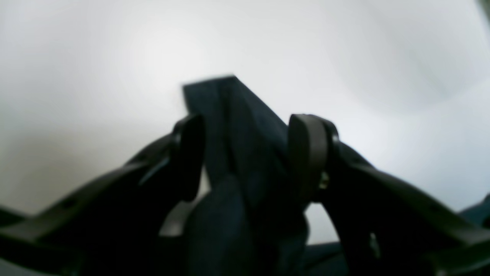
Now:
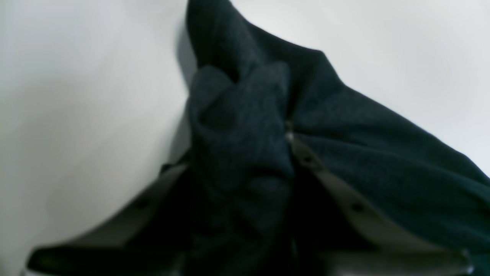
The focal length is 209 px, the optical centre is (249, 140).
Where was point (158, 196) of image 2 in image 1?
on the gripper
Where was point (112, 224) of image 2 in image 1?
on the gripper
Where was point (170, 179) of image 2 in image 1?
on the gripper
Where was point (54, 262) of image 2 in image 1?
on the gripper
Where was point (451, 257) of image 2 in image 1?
on the gripper
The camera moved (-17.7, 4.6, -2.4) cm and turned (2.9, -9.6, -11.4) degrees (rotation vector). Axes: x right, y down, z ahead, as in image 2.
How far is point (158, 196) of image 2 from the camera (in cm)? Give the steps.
In image 1: it moves with the camera, so can't triangulate
Estimated depth: about 7.2 cm
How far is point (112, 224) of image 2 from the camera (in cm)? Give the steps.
In image 1: it moves with the camera, so can't triangulate
Estimated depth: about 5.8 cm
